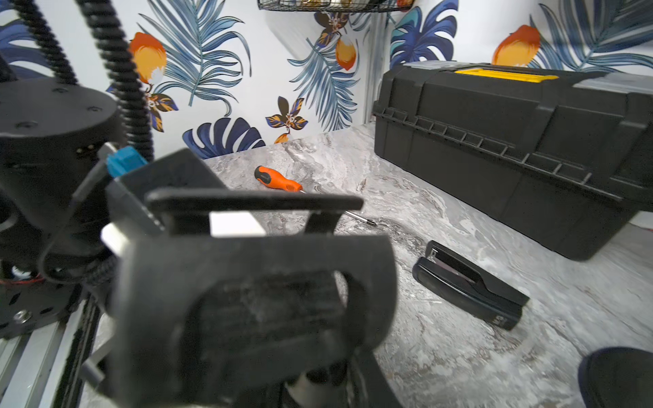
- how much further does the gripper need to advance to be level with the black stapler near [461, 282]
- Estimated 4.8 in.
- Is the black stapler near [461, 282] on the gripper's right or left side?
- Looks like right.
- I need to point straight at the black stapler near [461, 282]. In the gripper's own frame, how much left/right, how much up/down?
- It's 6.1 in right and 3.8 in down.
